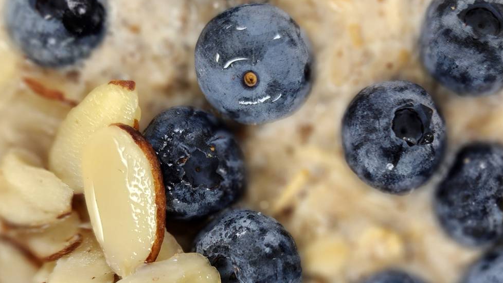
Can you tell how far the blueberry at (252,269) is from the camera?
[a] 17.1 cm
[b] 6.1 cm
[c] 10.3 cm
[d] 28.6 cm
c
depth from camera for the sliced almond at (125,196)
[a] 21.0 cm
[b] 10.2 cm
b
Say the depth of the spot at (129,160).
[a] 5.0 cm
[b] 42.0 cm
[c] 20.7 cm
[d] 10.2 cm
d
